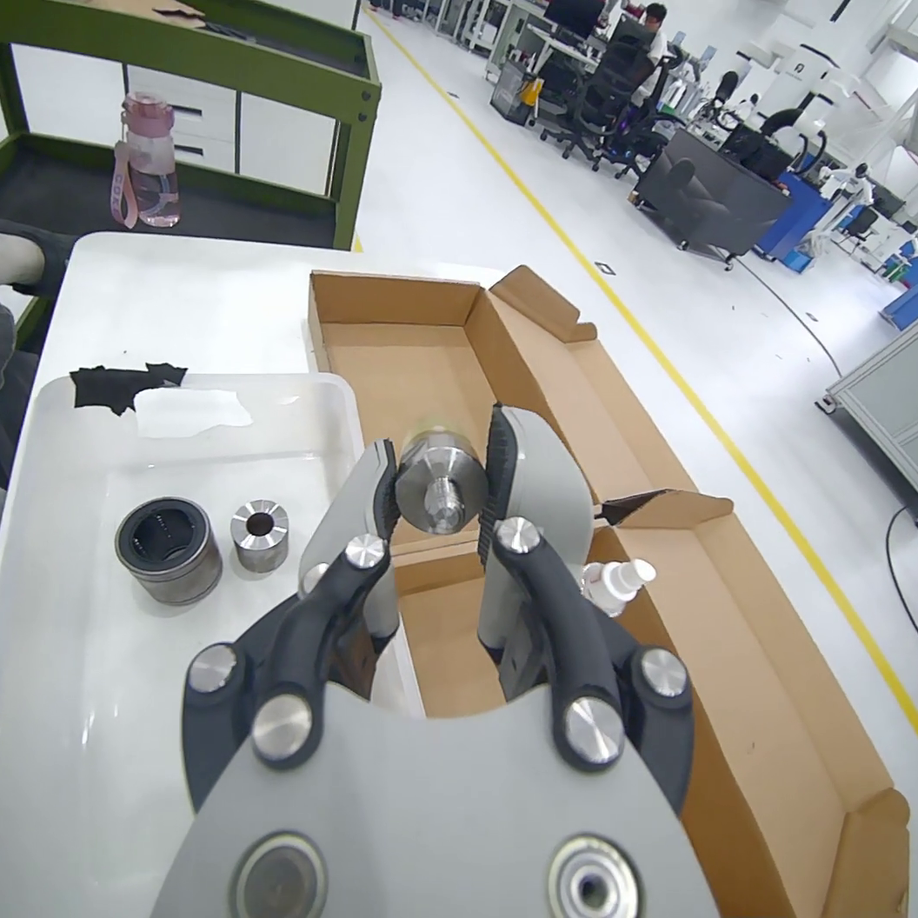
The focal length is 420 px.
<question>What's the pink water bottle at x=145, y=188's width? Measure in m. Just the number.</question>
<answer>0.10</answer>
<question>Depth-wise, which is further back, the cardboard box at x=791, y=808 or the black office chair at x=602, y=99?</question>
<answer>black office chair</answer>
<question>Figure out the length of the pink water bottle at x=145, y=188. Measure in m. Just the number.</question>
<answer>0.22</answer>
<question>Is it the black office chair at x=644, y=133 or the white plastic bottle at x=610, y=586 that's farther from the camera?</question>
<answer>black office chair</answer>
